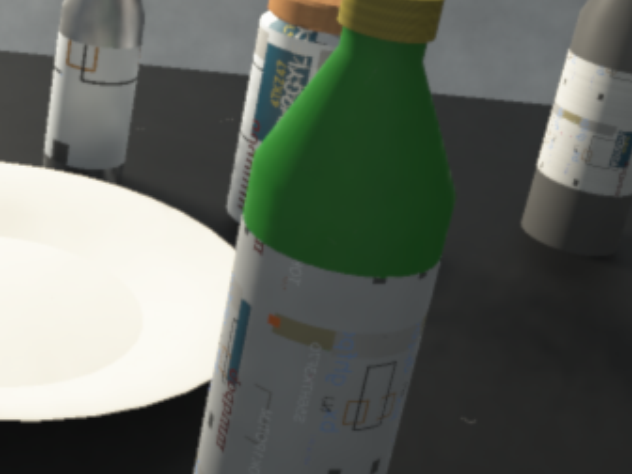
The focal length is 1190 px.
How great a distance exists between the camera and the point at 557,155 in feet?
2.39

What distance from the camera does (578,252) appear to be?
0.74 meters

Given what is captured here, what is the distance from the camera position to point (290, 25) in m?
0.62

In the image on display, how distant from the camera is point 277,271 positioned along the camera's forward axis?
363 mm

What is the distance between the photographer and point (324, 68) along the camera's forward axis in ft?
1.19

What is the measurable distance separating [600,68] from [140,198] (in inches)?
10.95

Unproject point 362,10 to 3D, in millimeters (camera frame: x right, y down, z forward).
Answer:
(13, -66, 345)

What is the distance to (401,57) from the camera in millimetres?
351

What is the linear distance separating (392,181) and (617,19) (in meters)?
0.38

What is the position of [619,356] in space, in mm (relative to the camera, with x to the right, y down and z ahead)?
(153, 60, 622)

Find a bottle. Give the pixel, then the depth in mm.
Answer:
[616, 78], 697 mm

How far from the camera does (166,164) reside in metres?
0.74

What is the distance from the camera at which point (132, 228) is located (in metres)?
0.61
